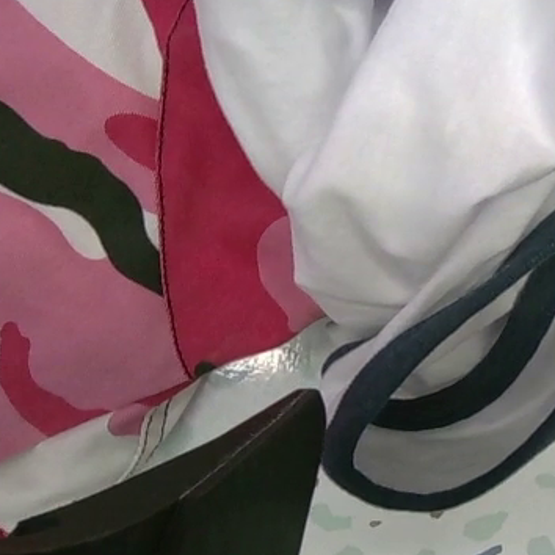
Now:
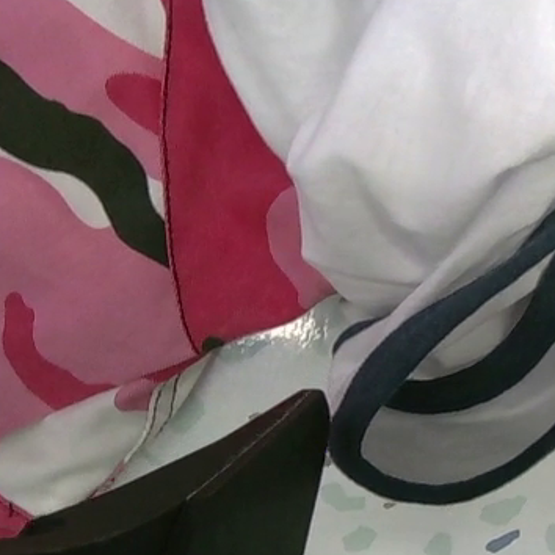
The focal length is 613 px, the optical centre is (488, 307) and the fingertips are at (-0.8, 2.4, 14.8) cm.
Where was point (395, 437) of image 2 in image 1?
[382, 452]
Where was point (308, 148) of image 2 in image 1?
[302, 181]
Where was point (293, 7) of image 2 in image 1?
[288, 55]
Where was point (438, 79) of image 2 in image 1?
[420, 119]
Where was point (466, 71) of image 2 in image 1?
[446, 112]
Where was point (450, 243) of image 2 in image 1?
[433, 267]
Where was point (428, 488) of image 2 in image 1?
[417, 496]
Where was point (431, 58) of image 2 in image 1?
[414, 101]
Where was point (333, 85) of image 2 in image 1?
[324, 125]
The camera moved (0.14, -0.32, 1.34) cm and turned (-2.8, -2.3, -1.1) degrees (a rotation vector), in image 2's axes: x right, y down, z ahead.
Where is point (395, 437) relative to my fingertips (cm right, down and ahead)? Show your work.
Same point in image 1: (382, 452)
Lens distortion: small
Without the rotation = (382, 452) rotated by (2.8, 2.3, 1.1) degrees = (406, 418)
Parallax in y = 418 - 437 = -19 px
Pixels from centre = 418 - 307 = 111 px
Depth = (focal length * move down - pixels from centre * move ahead) / parallax = (613 * (-0.32) - 111 * 1.34) / (-19) = (-196.16 - 148.74) / (-19) = -344.9 / (-19) = 18.2 cm
Right of the camera = (x - centre x) * depth / focal length = (395 - 488) * 18.2 / 613 = -2.8 cm
Down from the camera = (y - centre y) * depth / focal length = (437 - 307) * 18.2 / 613 = 3.9 cm
Offset = (right, down, depth) - fingertips = (-2.8, 3.9, 18.2) - (-0.8, 2.4, 14.8) = (-2.0, 1.5, 3.4) cm
Would closing now pinch that exact spot? no
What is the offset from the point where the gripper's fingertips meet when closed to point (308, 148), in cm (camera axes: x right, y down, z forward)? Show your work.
Same point in image 1: (302, 181)
Lens distortion: small
Without the rotation = (302, 181) rotated by (2.8, 2.3, 1.1) degrees = (329, 148)
Parallax in x = 329 - 308 = 21 px
Pixels from centre = 329 - 488 = -159 px
Depth = (focal length * move right - pixels from centre * move ahead) / parallax = (613 * 0.14 - (-159) * 1.34) / 21 = (85.82 - (-213.06)) / 21 = 298.88 / 21 = 14.2 cm
Right of the camera = (x - centre x) * depth / focal length = (308 - 488) * 14.2 / 613 = -4.2 cm
Down from the camera = (y - centre y) * depth / focal length = (148 - 307) * 14.2 / 613 = -3.7 cm
Offset = (right, down, depth) - fingertips = (-4.2, -3.7, 14.2) - (-0.8, 2.4, 14.8) = (-3.4, -6.1, -0.6) cm
Would closing now pinch that exact spot? no
